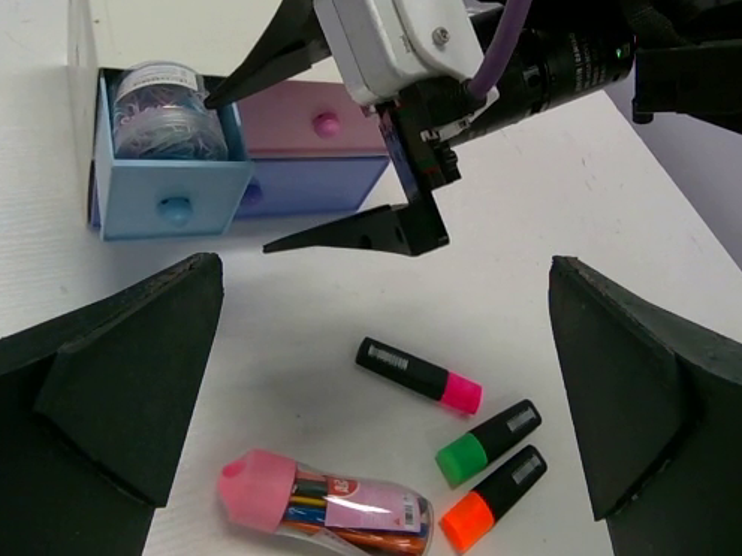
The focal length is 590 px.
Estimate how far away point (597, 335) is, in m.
0.11
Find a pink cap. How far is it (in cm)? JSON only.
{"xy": [256, 482], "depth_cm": 34.3}
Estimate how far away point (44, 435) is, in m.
0.08
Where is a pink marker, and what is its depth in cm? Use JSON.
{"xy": [395, 365], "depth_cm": 45.8}
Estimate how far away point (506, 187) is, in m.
0.67
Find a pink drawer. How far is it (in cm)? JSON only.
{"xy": [296, 118], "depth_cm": 41.7}
